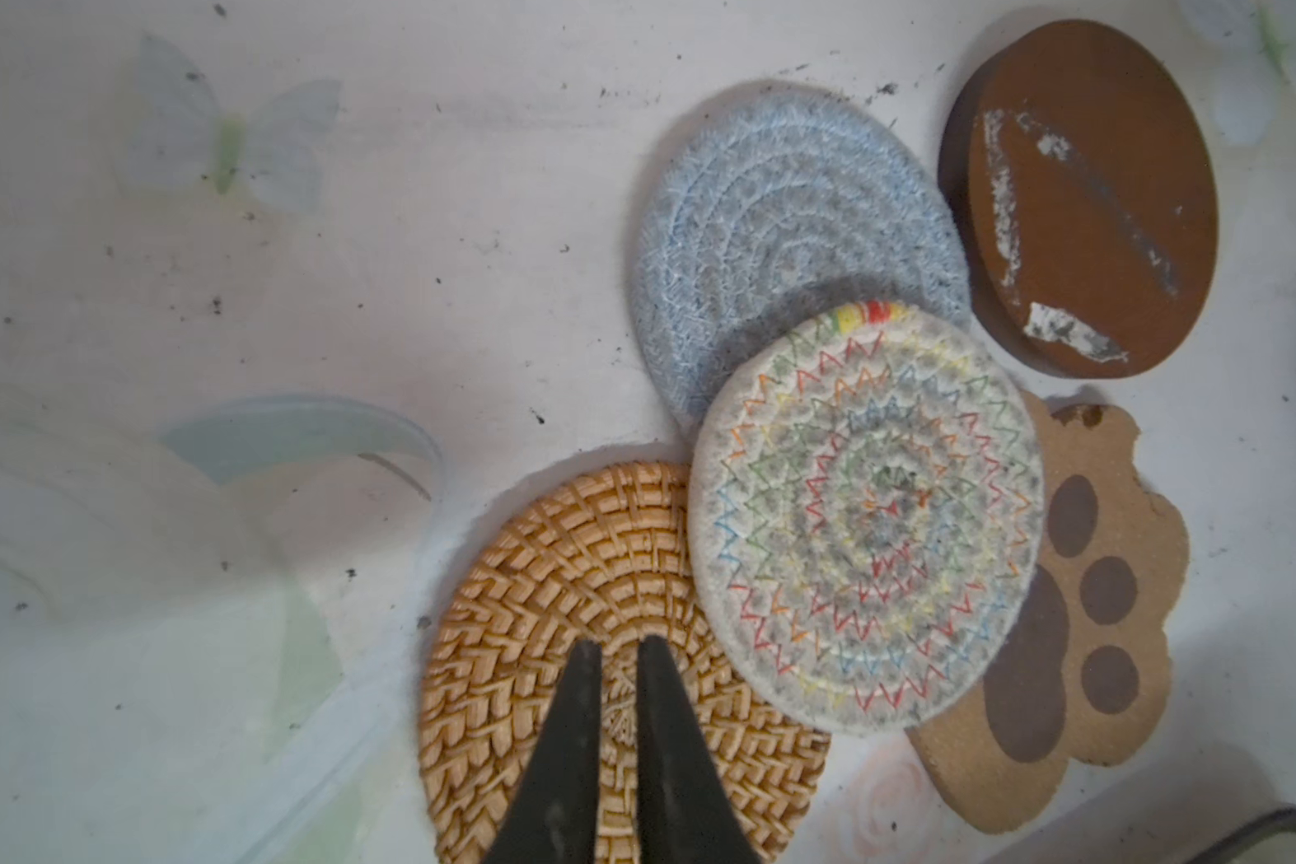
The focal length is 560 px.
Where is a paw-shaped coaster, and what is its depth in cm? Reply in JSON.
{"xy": [1067, 697], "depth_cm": 17.2}
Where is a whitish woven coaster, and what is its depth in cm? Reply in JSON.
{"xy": [869, 460], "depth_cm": 14.9}
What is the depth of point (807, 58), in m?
0.165
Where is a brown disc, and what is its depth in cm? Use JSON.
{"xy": [1073, 158], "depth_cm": 17.7}
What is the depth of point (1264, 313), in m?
0.214
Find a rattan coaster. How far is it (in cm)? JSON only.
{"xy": [584, 570], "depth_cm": 13.5}
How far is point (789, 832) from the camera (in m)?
0.146
